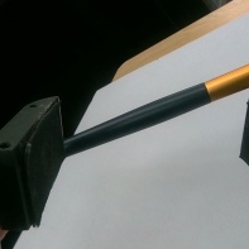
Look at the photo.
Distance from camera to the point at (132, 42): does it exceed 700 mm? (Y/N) Y
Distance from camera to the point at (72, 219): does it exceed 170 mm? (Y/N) Y
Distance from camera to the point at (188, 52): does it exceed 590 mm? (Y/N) N
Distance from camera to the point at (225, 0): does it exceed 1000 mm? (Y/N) Y
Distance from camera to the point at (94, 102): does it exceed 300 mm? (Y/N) Y
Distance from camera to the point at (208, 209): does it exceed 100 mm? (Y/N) Y
